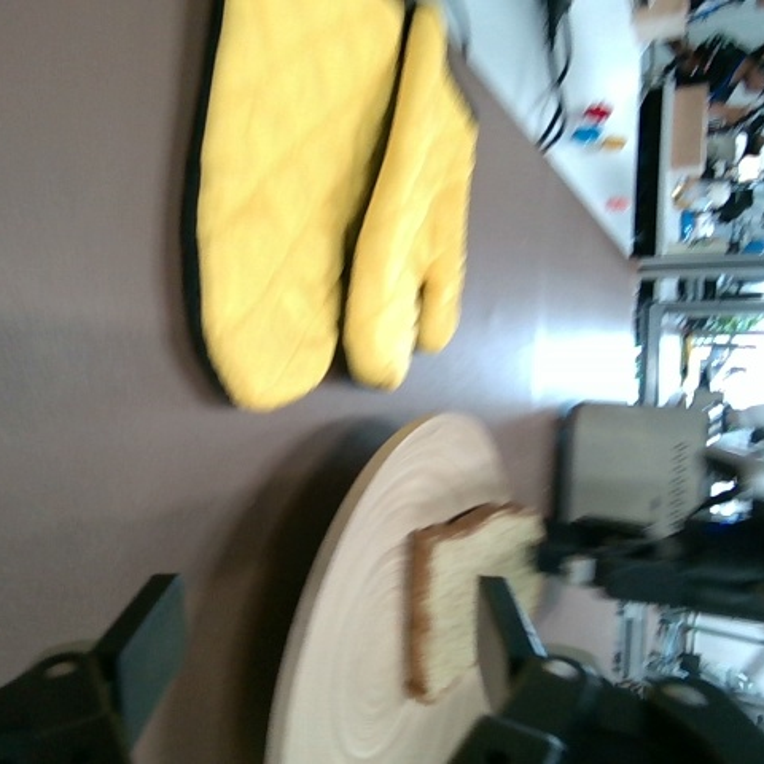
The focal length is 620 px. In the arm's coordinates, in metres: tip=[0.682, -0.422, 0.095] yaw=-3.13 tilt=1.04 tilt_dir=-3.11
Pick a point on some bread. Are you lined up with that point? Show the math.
Bread: pixel (484, 541)
Where the gripper would land, going straight down: (83, 559)
Gap right in the image ≈ 0.253 m
Gap up in the image ≈ -0.058 m (measured parallel to the ground, though from here the point appears above the landing spot)
Image right, in the arm's axes = (cos(yaw), sin(yaw)) = (cos(-3.13), sin(-3.13)) = (-1.000, -0.012)
Image up, in the arm's axes = (-sin(yaw), cos(yaw)) = (0.012, -1.000)
Move = gap right · image right + gap up · image up = 0.253 · (-1.000, -0.012) + (-0.058) · (0.012, -1.000) = (-0.254, 0.055) m
Target = tip + move = (0.682, -0.422) + (-0.254, 0.055) = (0.428, -0.367) m
Length of the move = √((-0.254)² + 0.055²) = 0.260 m
Lined up (within 0.02 m)? 0.260 ≥ 0.02, so no
